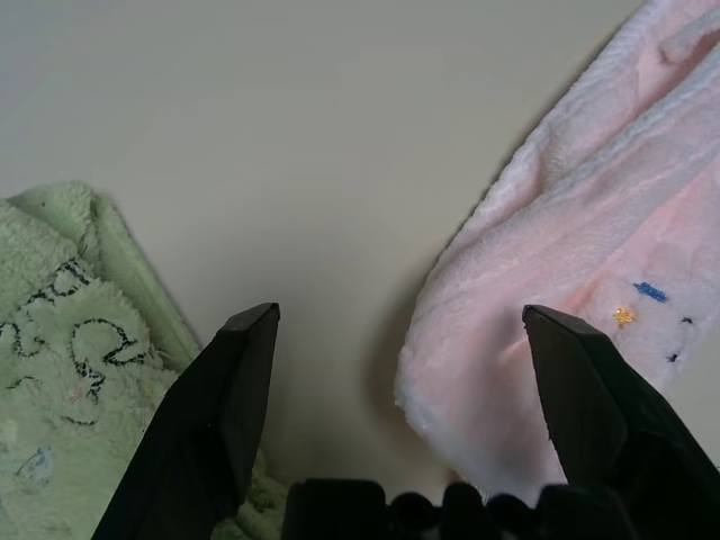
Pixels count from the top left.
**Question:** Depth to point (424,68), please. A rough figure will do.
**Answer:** Point (424,68) lies at roughly 0.23 m from the camera.

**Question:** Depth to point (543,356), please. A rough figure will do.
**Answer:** Point (543,356) lies at roughly 0.11 m from the camera.

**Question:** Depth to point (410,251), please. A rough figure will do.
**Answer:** Point (410,251) lies at roughly 0.19 m from the camera.

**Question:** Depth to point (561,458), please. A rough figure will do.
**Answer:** Point (561,458) lies at roughly 0.10 m from the camera.

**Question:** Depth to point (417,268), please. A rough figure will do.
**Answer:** Point (417,268) lies at roughly 0.19 m from the camera.

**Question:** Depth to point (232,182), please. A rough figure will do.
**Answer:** Point (232,182) lies at roughly 0.20 m from the camera.

